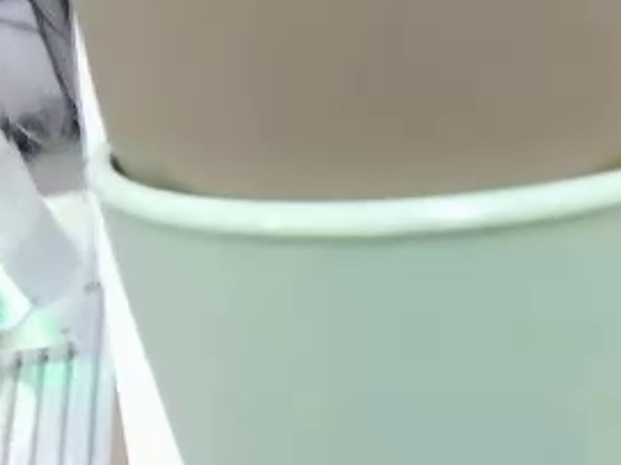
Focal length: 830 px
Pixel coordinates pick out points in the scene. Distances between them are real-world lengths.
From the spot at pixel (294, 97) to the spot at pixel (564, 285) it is 2.6 centimeters.
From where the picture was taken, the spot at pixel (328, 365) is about 6.8 centimeters away.
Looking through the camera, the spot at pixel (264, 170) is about 6.5 centimeters away.
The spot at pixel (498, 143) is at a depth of 6.0 centimeters.
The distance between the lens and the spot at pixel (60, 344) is 81.7 centimeters.
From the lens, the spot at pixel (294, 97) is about 6.2 centimeters away.
